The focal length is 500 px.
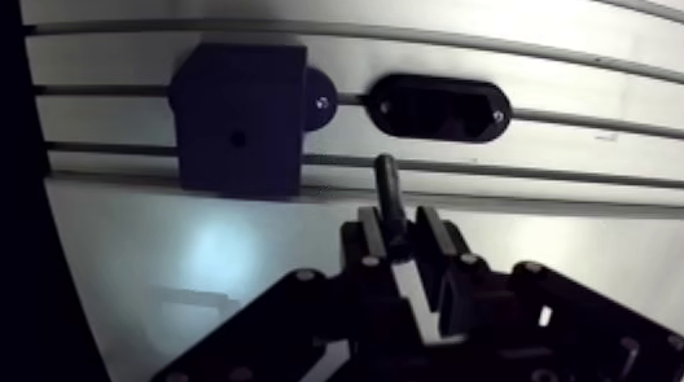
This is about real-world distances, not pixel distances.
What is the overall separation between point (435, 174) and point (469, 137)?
0.053 metres

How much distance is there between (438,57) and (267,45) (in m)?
0.116

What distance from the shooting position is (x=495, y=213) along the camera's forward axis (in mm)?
386

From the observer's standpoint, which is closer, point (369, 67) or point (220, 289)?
point (369, 67)

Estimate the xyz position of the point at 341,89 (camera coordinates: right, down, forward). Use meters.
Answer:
(0.000, -0.070, 0.340)

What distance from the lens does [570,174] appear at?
1.265 feet

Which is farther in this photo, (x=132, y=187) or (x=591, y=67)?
(x=132, y=187)

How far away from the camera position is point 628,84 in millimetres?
337

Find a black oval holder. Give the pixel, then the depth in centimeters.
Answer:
(437, 106), 33.3 centimeters

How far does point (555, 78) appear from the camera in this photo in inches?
13.23

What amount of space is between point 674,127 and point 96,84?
0.471 metres

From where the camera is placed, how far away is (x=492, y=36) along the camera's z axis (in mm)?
320

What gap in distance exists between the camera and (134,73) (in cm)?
32.8

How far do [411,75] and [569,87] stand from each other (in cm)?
12.3

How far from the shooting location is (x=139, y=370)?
497 mm

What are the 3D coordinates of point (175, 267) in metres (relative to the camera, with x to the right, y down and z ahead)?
(-0.144, 0.067, 0.412)

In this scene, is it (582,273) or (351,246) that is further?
(582,273)

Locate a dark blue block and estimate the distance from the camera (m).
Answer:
(239, 118), 0.275 m

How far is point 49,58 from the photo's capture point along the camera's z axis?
12.46 inches
